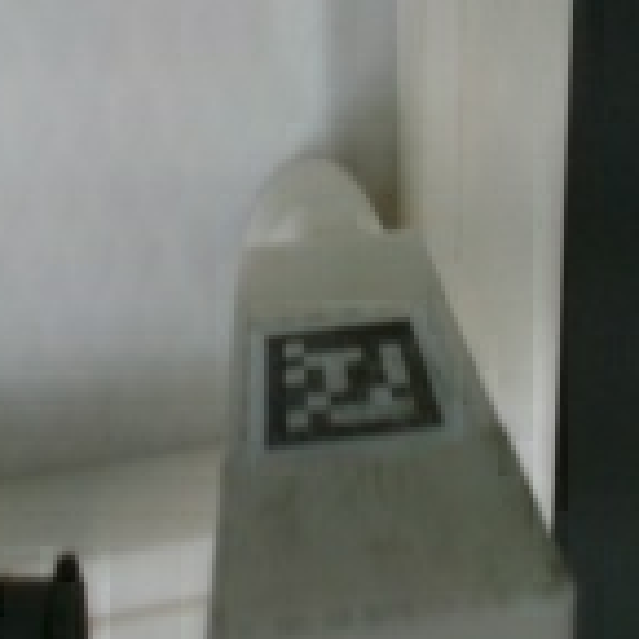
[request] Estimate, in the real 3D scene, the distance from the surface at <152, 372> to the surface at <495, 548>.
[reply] 0.100 m.
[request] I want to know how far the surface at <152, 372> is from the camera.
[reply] 0.150 m.
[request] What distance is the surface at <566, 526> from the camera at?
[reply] 0.172 m.
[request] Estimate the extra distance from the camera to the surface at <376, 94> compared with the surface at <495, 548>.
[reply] 0.081 m.
